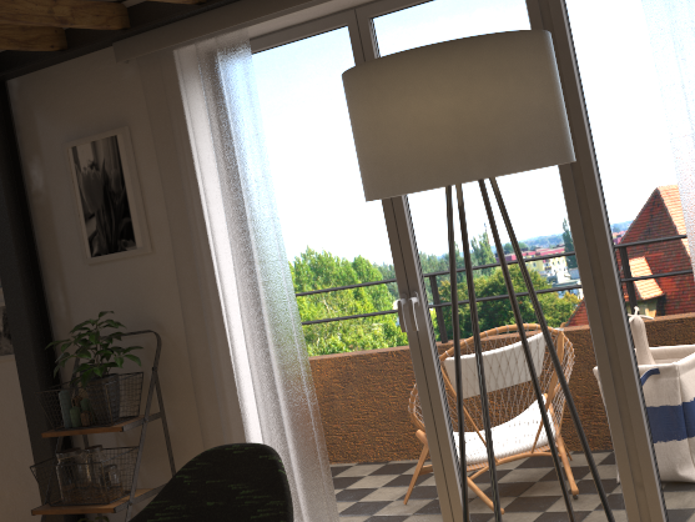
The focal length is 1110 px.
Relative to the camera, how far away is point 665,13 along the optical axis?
142 inches

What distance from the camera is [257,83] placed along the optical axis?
4839 millimetres

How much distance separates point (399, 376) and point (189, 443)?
105 centimetres

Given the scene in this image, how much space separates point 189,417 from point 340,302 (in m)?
0.88

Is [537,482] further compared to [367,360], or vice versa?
[367,360]

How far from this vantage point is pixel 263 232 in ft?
15.1

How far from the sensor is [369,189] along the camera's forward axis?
2296 mm

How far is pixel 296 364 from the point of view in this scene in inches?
182

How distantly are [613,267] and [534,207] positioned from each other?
1.24 ft

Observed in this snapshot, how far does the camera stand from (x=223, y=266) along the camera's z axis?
470 centimetres

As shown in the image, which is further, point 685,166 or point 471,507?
point 471,507

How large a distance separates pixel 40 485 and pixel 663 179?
321 centimetres

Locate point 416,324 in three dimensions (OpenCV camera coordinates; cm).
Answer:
(28, 25, 449)

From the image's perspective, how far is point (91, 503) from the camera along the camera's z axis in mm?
4755

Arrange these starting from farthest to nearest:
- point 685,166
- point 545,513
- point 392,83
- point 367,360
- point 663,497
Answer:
point 367,360 → point 545,513 → point 663,497 → point 685,166 → point 392,83

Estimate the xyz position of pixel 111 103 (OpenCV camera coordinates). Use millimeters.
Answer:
(-1067, -715, 4998)

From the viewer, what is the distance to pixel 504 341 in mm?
4375

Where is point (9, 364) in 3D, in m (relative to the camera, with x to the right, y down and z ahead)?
(-1.67, 0.50, 5.59)

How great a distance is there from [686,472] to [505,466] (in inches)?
28.4

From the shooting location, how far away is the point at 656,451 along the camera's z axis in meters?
4.10

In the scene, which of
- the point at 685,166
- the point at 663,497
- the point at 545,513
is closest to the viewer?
the point at 685,166

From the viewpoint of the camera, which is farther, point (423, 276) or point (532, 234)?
point (423, 276)

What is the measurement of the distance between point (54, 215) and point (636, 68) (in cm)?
283
